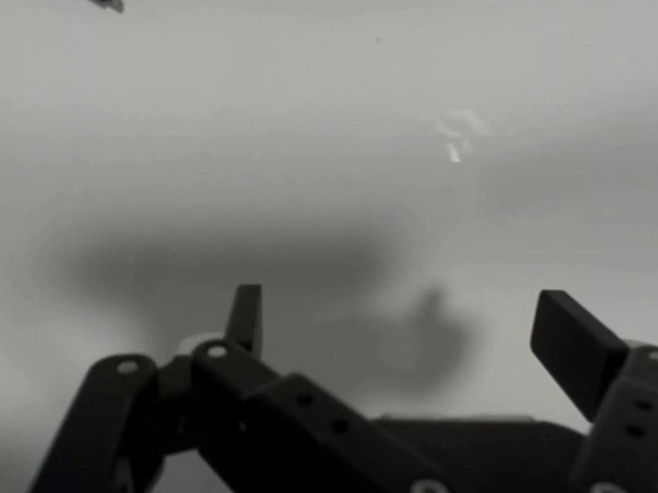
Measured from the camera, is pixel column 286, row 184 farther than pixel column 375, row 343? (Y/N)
N
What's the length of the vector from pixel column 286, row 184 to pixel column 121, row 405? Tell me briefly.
Just about 14.4 centimeters.
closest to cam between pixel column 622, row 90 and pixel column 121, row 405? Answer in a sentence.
Pixel column 121, row 405 is closest.
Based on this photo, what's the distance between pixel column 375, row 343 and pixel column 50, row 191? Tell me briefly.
About 17.2 centimeters.
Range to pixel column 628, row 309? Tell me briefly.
About 25.2 centimeters from the camera.
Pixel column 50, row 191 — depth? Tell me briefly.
About 22.5 centimeters.
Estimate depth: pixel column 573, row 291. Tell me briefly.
Maybe 24.7 centimeters.
